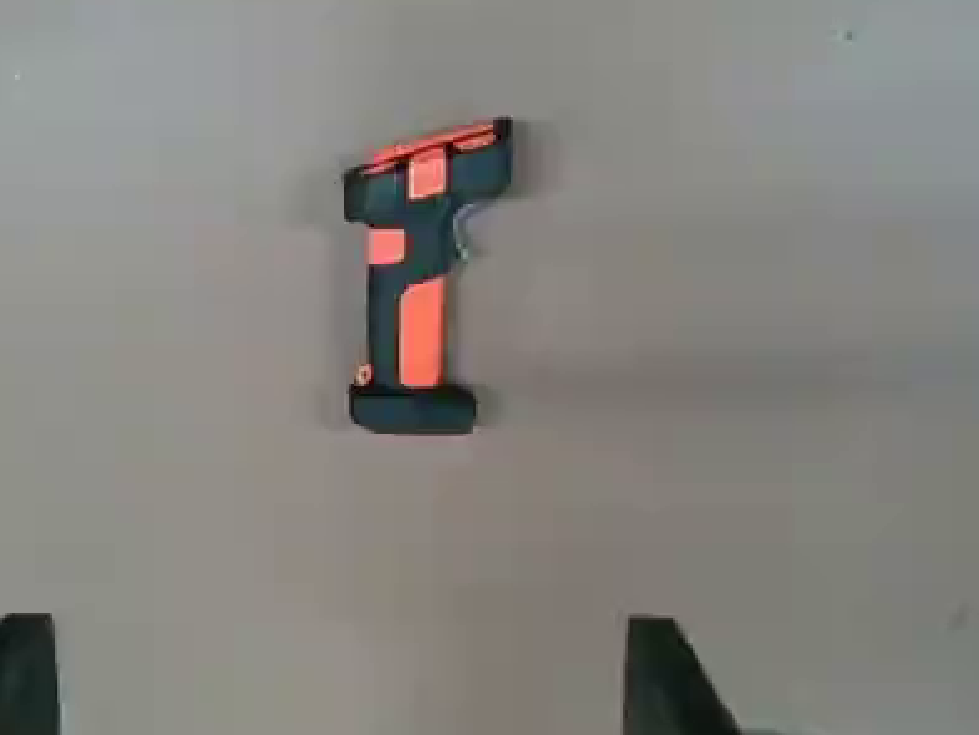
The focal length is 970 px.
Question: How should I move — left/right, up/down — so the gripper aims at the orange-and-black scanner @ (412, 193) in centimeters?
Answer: 0.9 cm to the right and 7.1 cm up

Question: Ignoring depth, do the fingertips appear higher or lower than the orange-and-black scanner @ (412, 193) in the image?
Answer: lower

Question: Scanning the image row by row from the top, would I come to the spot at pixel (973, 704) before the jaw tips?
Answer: no

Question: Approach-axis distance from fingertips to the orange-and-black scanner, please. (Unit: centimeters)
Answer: about 43.4 cm

